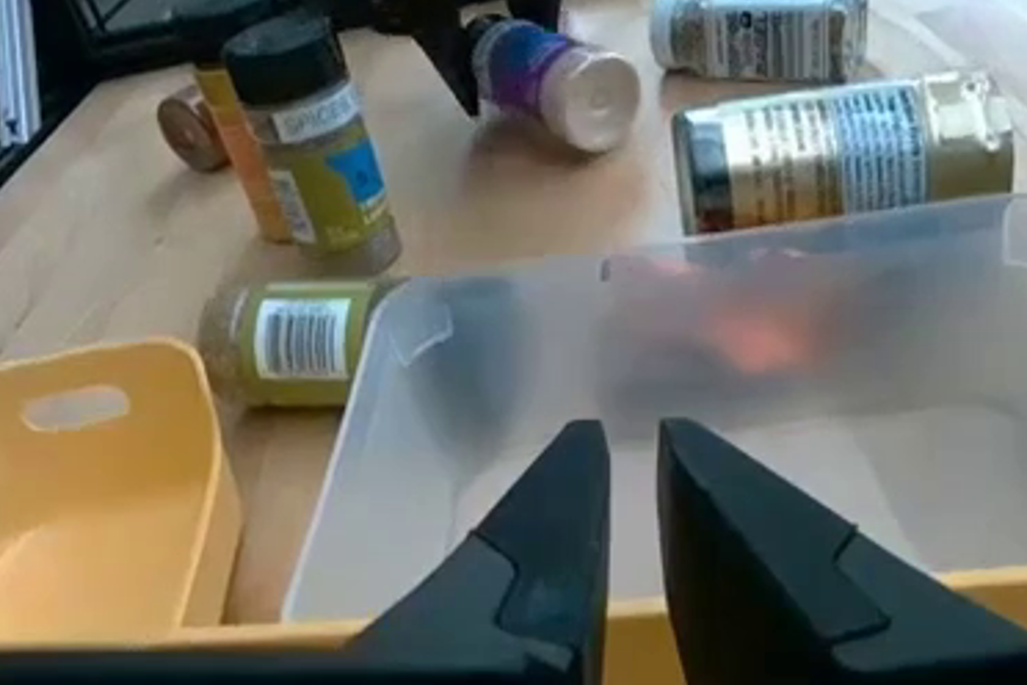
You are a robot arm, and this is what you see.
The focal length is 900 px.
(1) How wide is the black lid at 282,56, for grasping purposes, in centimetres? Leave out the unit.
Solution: 4.4
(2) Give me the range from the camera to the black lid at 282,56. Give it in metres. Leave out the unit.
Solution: 0.359
